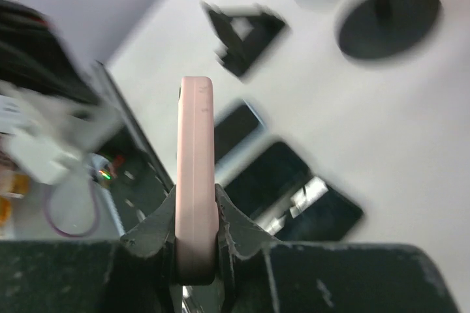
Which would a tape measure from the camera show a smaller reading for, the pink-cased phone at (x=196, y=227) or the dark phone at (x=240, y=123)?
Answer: The pink-cased phone
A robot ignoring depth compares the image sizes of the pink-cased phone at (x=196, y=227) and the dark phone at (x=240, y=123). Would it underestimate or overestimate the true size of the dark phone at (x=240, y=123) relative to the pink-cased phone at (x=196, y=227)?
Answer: Underestimate
